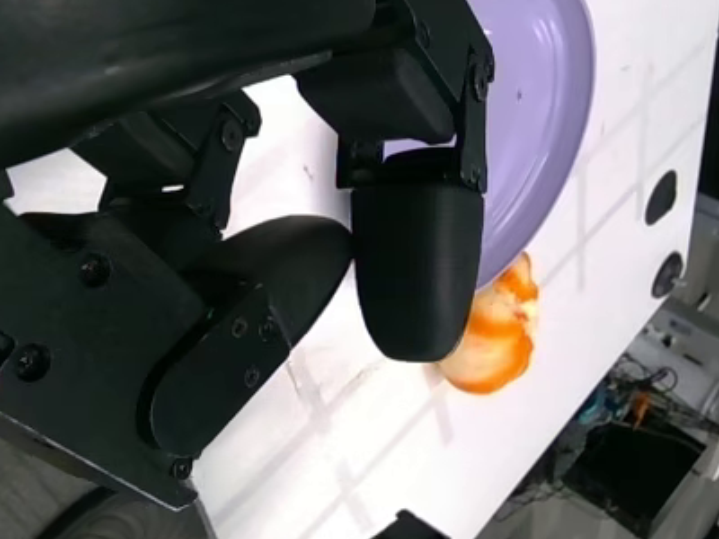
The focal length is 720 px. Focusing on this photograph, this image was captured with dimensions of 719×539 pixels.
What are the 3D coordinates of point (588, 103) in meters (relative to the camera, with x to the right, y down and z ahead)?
(0.150, -0.109, 0.455)

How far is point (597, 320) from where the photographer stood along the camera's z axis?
0.703 metres

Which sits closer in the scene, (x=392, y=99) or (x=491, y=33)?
(x=392, y=99)

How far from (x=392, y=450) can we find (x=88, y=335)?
45.4 centimetres

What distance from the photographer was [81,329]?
8.3cm

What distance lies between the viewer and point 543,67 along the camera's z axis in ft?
1.406

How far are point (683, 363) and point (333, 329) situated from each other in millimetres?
2582

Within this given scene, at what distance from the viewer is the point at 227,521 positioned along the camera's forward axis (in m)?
0.415

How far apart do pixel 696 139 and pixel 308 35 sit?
0.698 m

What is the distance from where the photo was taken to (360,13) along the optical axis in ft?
0.295

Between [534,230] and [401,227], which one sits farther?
[534,230]

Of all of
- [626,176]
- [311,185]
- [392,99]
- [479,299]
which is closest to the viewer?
[392,99]

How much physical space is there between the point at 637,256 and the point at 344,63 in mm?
647

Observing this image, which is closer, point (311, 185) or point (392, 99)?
point (392, 99)

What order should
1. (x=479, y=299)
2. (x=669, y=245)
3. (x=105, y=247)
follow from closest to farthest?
(x=105, y=247) → (x=479, y=299) → (x=669, y=245)

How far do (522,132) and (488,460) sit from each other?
13.24 inches

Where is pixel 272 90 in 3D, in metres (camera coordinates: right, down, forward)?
(-0.036, -0.075, 0.296)

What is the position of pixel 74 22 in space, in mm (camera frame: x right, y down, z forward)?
(-24, -21, 59)

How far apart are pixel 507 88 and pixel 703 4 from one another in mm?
267

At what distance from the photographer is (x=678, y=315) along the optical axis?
1391mm

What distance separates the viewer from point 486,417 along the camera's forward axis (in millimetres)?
611

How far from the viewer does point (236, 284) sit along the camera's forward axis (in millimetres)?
103

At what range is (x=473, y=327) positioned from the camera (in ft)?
1.514
